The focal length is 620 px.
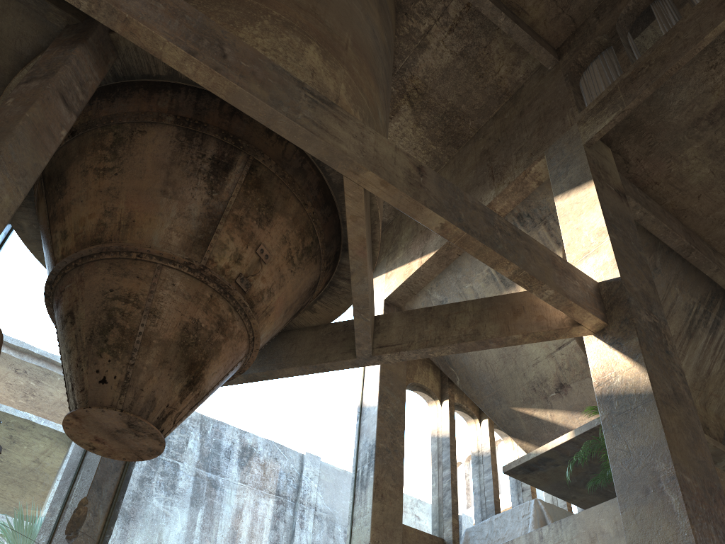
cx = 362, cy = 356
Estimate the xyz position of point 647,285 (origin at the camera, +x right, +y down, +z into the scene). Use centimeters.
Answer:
(327, -82, 715)

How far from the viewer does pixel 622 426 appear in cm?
597

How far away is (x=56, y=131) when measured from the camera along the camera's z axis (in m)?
4.49

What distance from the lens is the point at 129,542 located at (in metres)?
42.8

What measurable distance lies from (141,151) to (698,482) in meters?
5.64

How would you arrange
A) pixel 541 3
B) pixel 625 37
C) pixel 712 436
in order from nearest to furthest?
pixel 625 37 < pixel 541 3 < pixel 712 436

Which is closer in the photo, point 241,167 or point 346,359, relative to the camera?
point 241,167

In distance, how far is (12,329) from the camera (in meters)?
19.3

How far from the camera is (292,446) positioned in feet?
89.1

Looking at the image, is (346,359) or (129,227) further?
(346,359)

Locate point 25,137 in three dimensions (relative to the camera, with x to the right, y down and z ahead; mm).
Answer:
(-2256, -1463, 4169)

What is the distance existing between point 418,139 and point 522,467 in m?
6.24

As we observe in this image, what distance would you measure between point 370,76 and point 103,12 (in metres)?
3.33

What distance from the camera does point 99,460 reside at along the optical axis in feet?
24.4

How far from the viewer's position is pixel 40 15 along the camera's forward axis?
208 inches

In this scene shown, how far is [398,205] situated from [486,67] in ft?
20.4

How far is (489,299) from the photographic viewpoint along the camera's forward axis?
7.34m

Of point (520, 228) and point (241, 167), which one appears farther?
point (520, 228)

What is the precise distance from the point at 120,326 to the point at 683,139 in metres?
8.12

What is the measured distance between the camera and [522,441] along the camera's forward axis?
414 inches

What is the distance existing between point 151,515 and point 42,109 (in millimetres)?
44111

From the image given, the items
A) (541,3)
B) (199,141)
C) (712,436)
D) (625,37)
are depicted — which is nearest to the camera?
(199,141)

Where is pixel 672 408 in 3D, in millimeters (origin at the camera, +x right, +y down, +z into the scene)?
(2939, 494, 5891)
